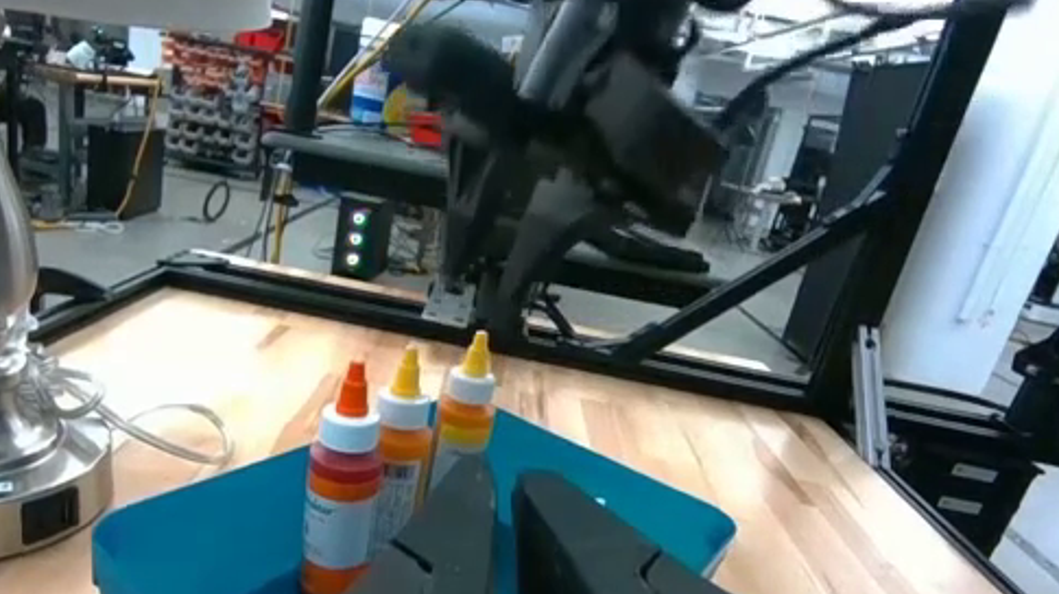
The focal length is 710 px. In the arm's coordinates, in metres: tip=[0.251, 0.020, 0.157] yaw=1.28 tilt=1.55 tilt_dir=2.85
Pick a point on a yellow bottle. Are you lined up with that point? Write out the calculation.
Yellow bottle: at (463, 411)
Where the gripper would land if it went straight down: below the image
Offset right in the image ≈ 0.018 m
Offset up in the image ≈ 0.259 m
Image right, in the arm's axes = (cos(yaw), sin(yaw)) = (cos(1.28), sin(1.28)) = (0.287, 0.958)
Image up, in the arm's axes = (-sin(yaw), cos(yaw)) = (-0.958, 0.287)
Move = offset right × image right + offset up × image up = 0.018 × (0.287, 0.958) + 0.259 × (-0.958, 0.287) = (-0.243, 0.092) m
Goal = tip + move = (0.251, 0.020) + (-0.243, 0.092) = (0.008, 0.112) m
Distance to move = √((-0.243)² + 0.092²) = 0.260 m
Lined up (within 0.02 m)? 0.260 ≥ 0.02, so no
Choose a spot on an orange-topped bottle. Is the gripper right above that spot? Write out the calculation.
Orange-topped bottle: at (346, 461)
Where the gripper would land if it went straight down: below the image
Offset right in the image ≈ -0.038 m
Offset up in the image ≈ 0.197 m
Image right, in the arm's axes = (cos(yaw), sin(yaw)) = (cos(1.28), sin(1.28)) = (0.287, 0.958)
Image up, in the arm's axes = (-sin(yaw), cos(yaw)) = (-0.958, 0.287)
Move = offset right × image right + offset up × image up = -0.038 × (0.287, 0.958) + 0.197 × (-0.958, 0.287) = (-0.200, 0.020) m
Goal = tip + move = (0.251, 0.020) + (-0.200, 0.020) = (0.051, 0.040) m
Distance to move = √((-0.200)² + 0.020²) = 0.201 m
Lined up (within 0.02 m)? 0.201 ≥ 0.02, so no
